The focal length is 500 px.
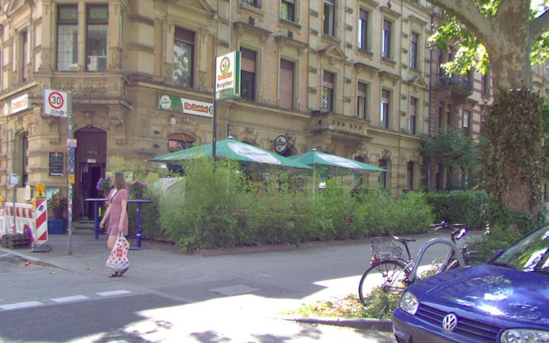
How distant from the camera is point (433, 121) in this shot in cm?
3250

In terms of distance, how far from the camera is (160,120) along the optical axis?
17.3 metres

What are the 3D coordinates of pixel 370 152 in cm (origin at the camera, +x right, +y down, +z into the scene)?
(504, -95, 2751)

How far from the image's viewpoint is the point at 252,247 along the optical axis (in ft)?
40.5

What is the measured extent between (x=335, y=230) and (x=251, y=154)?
3.28 metres

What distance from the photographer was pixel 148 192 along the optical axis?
1333cm

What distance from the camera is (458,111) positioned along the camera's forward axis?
115 feet

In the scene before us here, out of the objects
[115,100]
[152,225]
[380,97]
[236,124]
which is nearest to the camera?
[152,225]

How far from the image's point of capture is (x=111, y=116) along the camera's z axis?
15.6 metres

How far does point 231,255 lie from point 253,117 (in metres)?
10.5

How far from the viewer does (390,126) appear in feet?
95.7

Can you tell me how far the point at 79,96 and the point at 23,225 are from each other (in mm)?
4768

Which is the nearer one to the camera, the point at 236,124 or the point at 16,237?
the point at 16,237

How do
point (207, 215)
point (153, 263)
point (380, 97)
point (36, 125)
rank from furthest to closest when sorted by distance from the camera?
1. point (380, 97)
2. point (36, 125)
3. point (207, 215)
4. point (153, 263)

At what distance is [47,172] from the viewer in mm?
16246

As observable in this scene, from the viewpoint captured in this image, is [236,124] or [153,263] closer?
[153,263]

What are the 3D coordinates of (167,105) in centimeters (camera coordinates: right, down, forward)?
(-377, -225, 1730)

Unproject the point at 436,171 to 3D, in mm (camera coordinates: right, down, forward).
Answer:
(9720, 71, 31676)

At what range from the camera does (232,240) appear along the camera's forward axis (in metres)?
12.0

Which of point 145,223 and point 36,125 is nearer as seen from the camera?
point 145,223

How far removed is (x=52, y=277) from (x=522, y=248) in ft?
22.5

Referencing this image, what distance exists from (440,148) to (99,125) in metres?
21.1

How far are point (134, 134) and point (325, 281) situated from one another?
1026 centimetres
